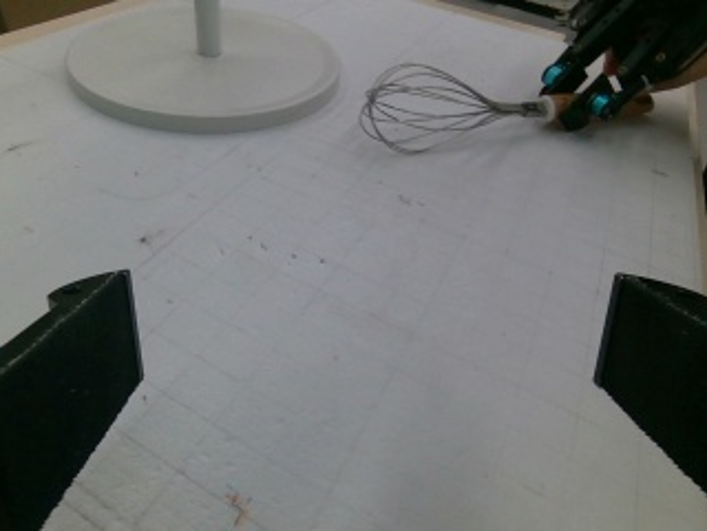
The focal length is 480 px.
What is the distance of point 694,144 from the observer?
39.6 centimetres

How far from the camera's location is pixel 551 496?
0.563 ft

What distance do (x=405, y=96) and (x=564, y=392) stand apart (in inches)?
10.50

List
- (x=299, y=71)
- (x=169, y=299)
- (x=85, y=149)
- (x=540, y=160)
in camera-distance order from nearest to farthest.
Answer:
(x=169, y=299) → (x=85, y=149) → (x=540, y=160) → (x=299, y=71)

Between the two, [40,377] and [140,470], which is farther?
[140,470]

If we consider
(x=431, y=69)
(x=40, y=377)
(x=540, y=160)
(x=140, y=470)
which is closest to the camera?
(x=40, y=377)

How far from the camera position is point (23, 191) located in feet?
0.797

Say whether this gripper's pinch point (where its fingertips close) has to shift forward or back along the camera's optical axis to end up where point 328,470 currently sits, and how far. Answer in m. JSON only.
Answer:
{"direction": "forward", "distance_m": 0.051}

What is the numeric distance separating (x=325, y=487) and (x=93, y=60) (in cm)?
34.0

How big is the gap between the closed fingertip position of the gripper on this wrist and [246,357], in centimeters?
9.5

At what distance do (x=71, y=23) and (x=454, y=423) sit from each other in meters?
0.461

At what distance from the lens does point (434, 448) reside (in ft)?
0.582

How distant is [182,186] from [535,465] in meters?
0.218

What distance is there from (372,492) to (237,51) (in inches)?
13.66

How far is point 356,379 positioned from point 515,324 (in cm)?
8.4

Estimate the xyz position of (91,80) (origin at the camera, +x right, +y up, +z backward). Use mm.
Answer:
(-181, 127, -317)

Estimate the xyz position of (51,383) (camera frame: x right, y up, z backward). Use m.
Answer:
(-0.042, -0.017, -0.064)

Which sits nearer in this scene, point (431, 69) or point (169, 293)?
point (169, 293)

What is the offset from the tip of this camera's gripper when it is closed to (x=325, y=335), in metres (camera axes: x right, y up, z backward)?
(-0.014, -0.022, -0.092)

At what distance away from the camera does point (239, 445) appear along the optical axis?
16.6 cm

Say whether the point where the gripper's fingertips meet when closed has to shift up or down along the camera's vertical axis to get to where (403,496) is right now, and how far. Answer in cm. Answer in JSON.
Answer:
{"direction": "down", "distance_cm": 7.1}

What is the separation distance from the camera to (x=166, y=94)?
0.318 metres

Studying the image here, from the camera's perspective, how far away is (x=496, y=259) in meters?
0.259

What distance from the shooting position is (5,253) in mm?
211

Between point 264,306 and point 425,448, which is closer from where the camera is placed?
point 425,448

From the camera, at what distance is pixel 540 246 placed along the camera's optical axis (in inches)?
10.76

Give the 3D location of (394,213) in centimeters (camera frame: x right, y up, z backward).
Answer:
(2.3, 3.0, -27.6)
